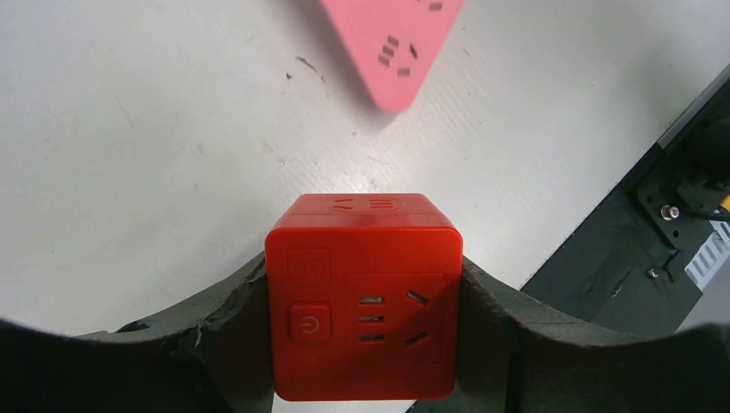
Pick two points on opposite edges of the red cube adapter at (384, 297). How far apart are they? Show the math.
Real span ≈ 5.6 cm
Endpoints: (269, 297), (458, 297)
Span in pixels = 458 - 269 = 189 px
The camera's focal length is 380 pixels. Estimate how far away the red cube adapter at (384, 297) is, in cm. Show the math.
Depth = focal length × real span / span in pixels = 380 × 5.6 / 189 = 11.3 cm
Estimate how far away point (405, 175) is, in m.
0.277
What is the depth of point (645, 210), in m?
0.321
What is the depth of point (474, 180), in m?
0.290
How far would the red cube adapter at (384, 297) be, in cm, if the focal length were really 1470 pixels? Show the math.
Depth = focal length × real span / span in pixels = 1470 × 5.6 / 189 = 43.6 cm
